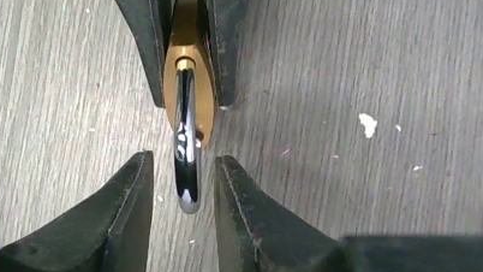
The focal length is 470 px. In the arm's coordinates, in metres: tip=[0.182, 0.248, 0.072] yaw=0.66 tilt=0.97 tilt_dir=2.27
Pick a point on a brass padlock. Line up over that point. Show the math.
Brass padlock: at (189, 78)
Going straight down, the gripper lands at: (182, 164)
Error right in the image ≈ 0.002 m
Error up in the image ≈ 0.027 m
Image right, in the arm's axes = (cos(yaw), sin(yaw)) = (cos(0.66), sin(0.66)) = (0.790, 0.613)
Image up, in the arm's axes = (-sin(yaw), cos(yaw)) = (-0.613, 0.790)
Move = error right × image right + error up × image up = 0.002 × (0.790, 0.613) + 0.027 × (-0.613, 0.790) = (-0.015, 0.023) m
Goal = tip + move = (0.182, 0.248) + (-0.015, 0.023) = (0.167, 0.271) m
Distance to move = √((-0.015)² + 0.023²) = 0.027 m
Lined up to begin with (within 0.02 m)? 0.027 ≥ 0.02, so no
